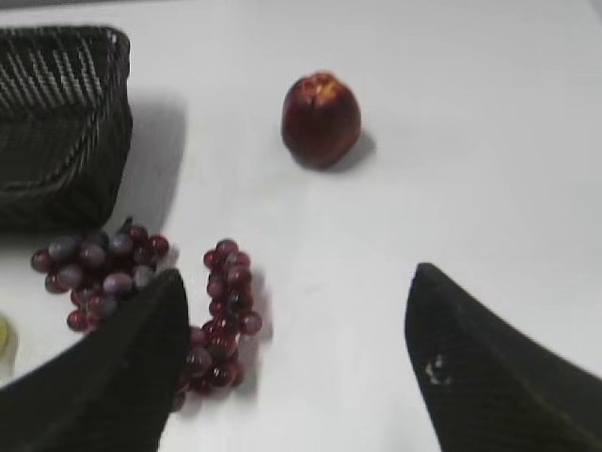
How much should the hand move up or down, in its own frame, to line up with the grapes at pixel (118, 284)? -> Down by 4.0 in.
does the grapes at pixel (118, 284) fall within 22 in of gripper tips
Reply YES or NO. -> YES.
